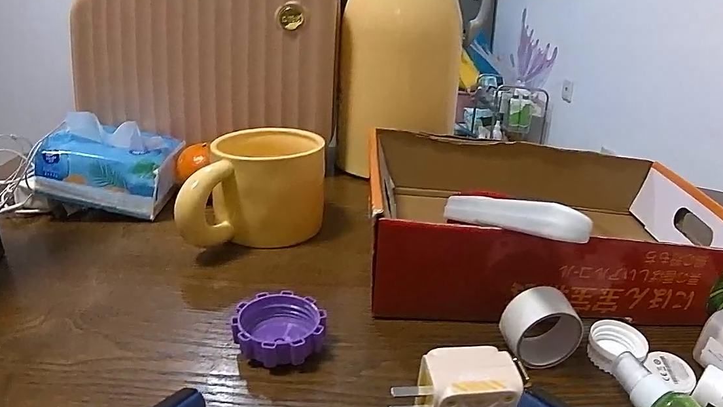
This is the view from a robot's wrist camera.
The purple toothed cap @ [282, 327] — how wide is it in reality? Give it in mm. Digits only.
Answer:
52
What is the distance between the peach case @ [184, 52] and the tissue pack @ [122, 170], measured point to point? Give it in mm. Digits only.
Answer:
154
Which lies at the greater depth: the purple toothed cap @ [282, 327] or the peach case @ [184, 52]?
Answer:
peach case
